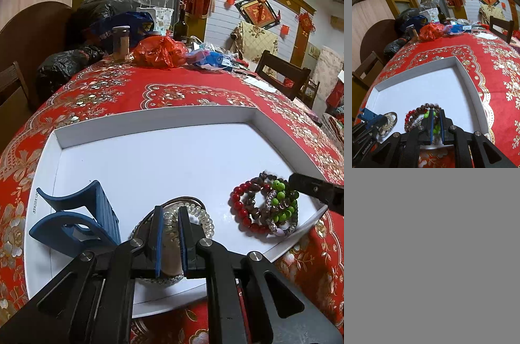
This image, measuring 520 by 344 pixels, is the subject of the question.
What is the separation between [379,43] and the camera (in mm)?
814

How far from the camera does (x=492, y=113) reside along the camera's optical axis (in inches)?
4.61

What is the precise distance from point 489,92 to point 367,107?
386mm

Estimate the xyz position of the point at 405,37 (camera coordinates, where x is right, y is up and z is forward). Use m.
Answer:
(-0.407, 0.648, 0.900)

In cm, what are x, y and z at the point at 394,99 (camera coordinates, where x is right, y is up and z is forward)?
(-12.8, -4.6, 21.8)

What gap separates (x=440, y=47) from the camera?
38.3 centimetres

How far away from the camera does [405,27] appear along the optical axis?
60.5 cm

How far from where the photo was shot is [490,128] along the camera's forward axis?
101mm

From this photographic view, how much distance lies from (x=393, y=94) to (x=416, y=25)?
0.707m

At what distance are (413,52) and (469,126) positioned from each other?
0.468 m

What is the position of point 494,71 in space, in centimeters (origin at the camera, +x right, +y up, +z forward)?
(16.8, 4.1, 18.3)

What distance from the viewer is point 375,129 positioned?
10.6cm

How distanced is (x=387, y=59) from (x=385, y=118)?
0.833m

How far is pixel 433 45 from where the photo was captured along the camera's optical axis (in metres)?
0.430

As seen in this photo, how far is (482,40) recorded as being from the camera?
13.36 inches

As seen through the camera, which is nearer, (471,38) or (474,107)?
(474,107)

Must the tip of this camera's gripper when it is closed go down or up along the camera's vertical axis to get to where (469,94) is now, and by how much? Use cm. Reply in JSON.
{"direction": "up", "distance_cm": 2.7}

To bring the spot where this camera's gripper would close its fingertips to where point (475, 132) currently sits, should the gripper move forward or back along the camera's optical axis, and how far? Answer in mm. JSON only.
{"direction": "back", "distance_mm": 66}

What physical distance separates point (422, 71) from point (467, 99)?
159mm

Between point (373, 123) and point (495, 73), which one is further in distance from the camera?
point (495, 73)

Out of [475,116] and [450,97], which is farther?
[450,97]

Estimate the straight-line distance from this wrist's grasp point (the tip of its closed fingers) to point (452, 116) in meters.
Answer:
0.038

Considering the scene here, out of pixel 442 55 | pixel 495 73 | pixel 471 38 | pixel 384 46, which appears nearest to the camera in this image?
pixel 495 73

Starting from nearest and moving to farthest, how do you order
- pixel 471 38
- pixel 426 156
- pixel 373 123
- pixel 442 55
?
pixel 426 156
pixel 373 123
pixel 442 55
pixel 471 38

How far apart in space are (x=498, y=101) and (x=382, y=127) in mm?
271

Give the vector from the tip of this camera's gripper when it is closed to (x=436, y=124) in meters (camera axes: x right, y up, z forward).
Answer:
(0.002, -0.016, -0.007)
